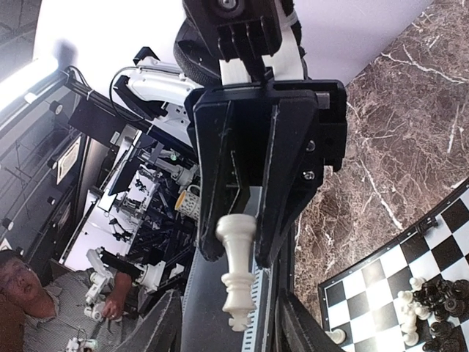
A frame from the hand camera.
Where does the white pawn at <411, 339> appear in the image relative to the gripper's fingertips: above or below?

below

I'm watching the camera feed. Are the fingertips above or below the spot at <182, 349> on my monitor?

above

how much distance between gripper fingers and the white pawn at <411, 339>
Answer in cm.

23.4

